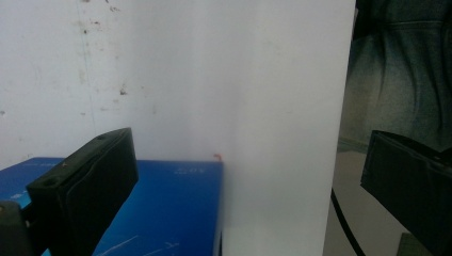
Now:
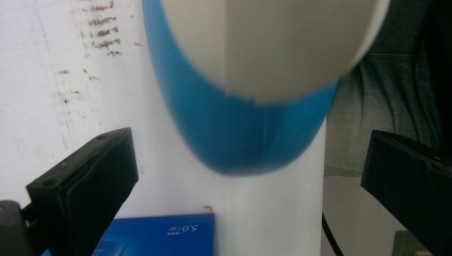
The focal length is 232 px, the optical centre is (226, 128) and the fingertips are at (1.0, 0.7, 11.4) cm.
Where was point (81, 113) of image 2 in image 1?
[99, 45]
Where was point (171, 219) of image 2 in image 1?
[178, 163]
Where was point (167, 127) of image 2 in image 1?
[184, 66]
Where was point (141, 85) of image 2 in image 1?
[161, 20]
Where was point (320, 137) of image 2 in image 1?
[337, 99]
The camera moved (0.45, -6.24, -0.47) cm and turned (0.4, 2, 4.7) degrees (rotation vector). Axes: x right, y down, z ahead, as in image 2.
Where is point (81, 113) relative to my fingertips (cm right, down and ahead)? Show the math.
Same point in image 1: (99, 45)
Lens distortion: small
Corrected for the turn = (99, 45) rotated by (-0.4, -2, -4.7) degrees = (82, 56)
Shift in y = 56 - 113 = -57 px
Pixels from centre = 56 - 128 = -72 px
Depth = (focal length * move down - pixels from centre * move ahead) / shift = (232 * (-6.24) - (-72) * (-0.47)) / (-57) = (-1447.68 - 33.84) / (-57) = -1481.52 / (-57) = 26.0 cm
Right of the camera ~ -16.4 cm
Down from the camera ~ -1.7 cm
Offset = (right, down, depth) - fingertips = (-16.4, -1.7, 26.0) - (1.0, 0.7, 11.4) = (-17.4, -2.4, 14.6) cm
Between the fingers? no
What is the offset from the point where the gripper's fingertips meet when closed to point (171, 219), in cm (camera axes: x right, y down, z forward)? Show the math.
Same point in image 1: (178, 163)
Lens distortion: small
Corrected for the turn = (178, 163) rotated by (-0.4, -2, -4.7) degrees = (173, 169)
Shift in y = 169 - 219 = -50 px
Pixels from centre = 169 - 128 = 41 px
Depth = (focal length * move down - pixels from centre * move ahead) / shift = (232 * (-6.24) - 41 * (-0.47)) / (-50) = (-1447.68 - (-19.27)) / (-50) = -1428.41 / (-50) = 28.6 cm
Right of the camera = (x - centre x) * depth / focal length = (171 - 226) * 28.6 / 232 = -6.8 cm
Down from the camera = (y - centre y) * depth / focal length = (219 - 128) * 28.6 / 232 = 11.2 cm
Offset = (right, down, depth) - fingertips = (-6.8, 11.2, 28.6) - (1.0, 0.7, 11.4) = (-7.8, 10.5, 17.2) cm
Between the fingers? no
